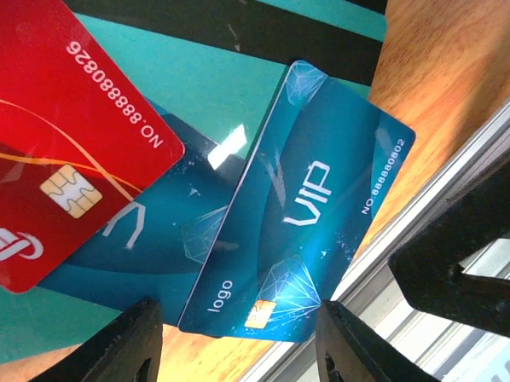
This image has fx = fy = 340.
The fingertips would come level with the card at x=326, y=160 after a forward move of 2.4 cm.
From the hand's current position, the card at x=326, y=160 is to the right.
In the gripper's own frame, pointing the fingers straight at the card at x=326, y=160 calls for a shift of 2.6 cm to the right and 3.9 cm up.
